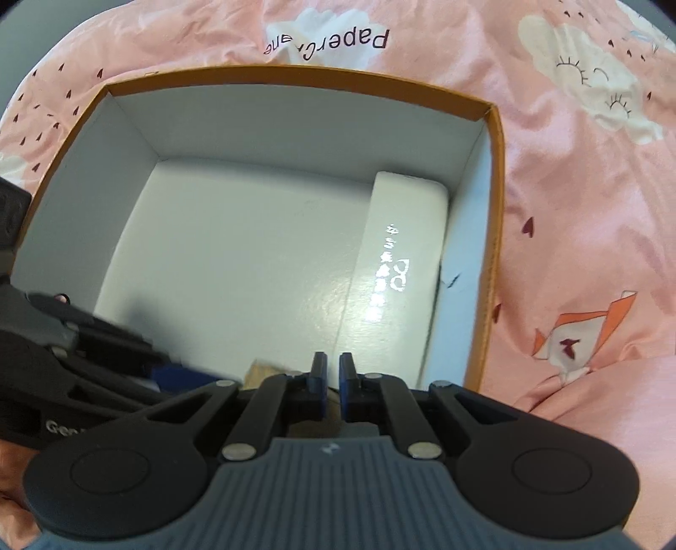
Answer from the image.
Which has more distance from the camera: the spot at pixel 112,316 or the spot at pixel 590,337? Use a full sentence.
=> Looking at the spot at pixel 590,337 and the spot at pixel 112,316, the one further back is the spot at pixel 112,316.
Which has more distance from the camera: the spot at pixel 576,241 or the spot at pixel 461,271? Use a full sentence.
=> Looking at the spot at pixel 461,271 and the spot at pixel 576,241, the one further back is the spot at pixel 576,241.
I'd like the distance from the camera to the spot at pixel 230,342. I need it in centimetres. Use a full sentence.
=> Relative to the camera, the spot at pixel 230,342 sits at a depth of 23.6 centimeters.
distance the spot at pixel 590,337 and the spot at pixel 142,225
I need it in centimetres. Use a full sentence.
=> The distance of the spot at pixel 590,337 from the spot at pixel 142,225 is about 41.7 centimeters.
